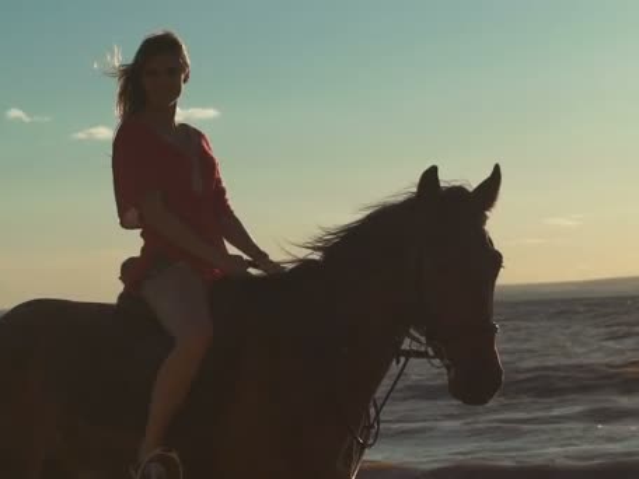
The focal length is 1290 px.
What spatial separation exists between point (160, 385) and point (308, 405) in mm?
641

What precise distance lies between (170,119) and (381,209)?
119 centimetres

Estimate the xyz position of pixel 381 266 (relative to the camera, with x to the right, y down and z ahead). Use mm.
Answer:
(262, 115, 5405)

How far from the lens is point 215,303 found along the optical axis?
224 inches

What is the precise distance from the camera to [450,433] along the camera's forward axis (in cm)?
2079

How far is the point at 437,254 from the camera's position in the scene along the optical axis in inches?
204

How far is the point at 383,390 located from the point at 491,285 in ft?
79.6

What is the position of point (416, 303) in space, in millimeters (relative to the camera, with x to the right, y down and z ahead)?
(400, 262, 5280)

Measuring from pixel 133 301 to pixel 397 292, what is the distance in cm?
128

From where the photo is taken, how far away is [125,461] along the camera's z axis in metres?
5.61

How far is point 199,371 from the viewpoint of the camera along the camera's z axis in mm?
5526

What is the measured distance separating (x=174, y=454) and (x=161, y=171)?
4.20 feet

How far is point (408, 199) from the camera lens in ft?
18.0

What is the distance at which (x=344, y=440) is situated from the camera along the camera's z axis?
17.5ft

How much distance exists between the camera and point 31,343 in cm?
592

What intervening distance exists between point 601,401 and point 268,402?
67.2 ft

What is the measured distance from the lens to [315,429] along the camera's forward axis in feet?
17.4

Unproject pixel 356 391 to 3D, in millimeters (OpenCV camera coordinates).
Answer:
(156, 638, 5390)
